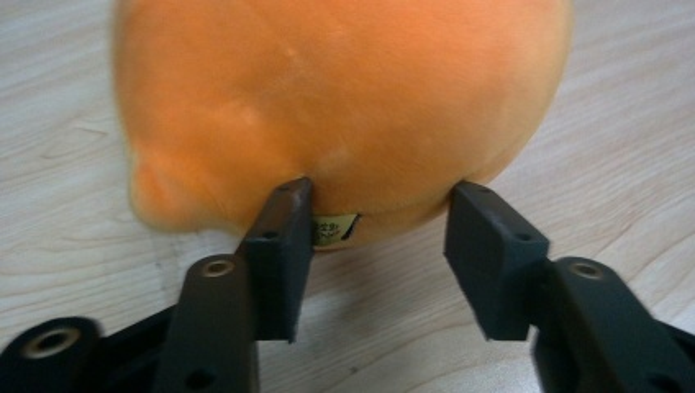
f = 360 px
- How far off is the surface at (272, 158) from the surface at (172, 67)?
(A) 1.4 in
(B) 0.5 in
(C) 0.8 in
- (A)
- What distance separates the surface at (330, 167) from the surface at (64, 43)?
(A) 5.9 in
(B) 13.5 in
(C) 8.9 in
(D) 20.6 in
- (C)
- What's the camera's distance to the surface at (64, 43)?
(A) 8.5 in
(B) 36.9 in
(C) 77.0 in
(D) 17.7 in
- (A)
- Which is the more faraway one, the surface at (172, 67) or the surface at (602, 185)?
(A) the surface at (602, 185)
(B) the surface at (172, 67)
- (A)
